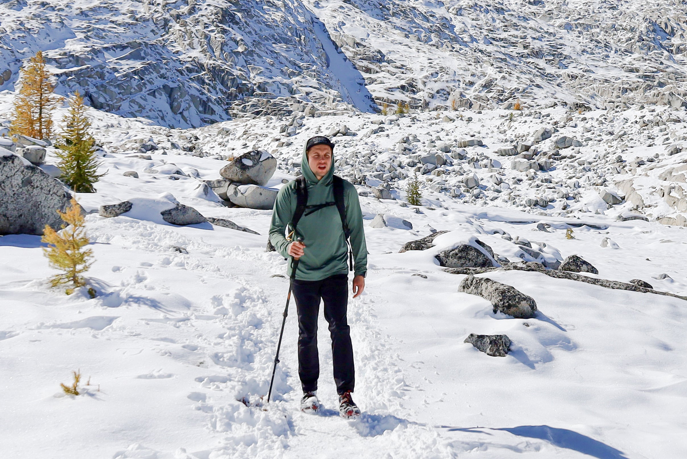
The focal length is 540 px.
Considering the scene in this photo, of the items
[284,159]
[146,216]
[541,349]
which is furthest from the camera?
[284,159]

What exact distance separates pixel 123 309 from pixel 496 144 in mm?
28785

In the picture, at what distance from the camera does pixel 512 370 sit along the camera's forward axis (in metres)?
5.95

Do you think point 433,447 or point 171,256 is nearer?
point 433,447

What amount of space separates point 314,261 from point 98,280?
3903 mm

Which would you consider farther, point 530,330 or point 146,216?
point 146,216

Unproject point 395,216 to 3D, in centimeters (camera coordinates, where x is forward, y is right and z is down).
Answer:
(1687, 164, -40)

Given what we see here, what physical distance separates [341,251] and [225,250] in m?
6.79

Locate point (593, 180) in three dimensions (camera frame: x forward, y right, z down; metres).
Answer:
(26.39, 12.82, -2.48)

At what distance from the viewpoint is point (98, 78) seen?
7168 centimetres

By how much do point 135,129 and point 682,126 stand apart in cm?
4734

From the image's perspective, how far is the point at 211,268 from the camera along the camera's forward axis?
976 cm

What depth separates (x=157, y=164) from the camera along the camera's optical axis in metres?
23.5

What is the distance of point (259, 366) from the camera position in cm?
597

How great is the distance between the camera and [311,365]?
5164mm

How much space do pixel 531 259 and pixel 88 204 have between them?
1074 centimetres

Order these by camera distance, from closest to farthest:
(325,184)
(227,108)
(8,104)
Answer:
1. (325,184)
2. (8,104)
3. (227,108)

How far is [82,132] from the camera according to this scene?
1669 cm

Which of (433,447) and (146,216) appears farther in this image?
(146,216)

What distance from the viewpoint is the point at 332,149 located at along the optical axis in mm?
5099

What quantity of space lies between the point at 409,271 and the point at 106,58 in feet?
251

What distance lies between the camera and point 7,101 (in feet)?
195

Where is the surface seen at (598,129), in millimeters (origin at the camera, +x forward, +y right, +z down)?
(31112, 15543, -6033)
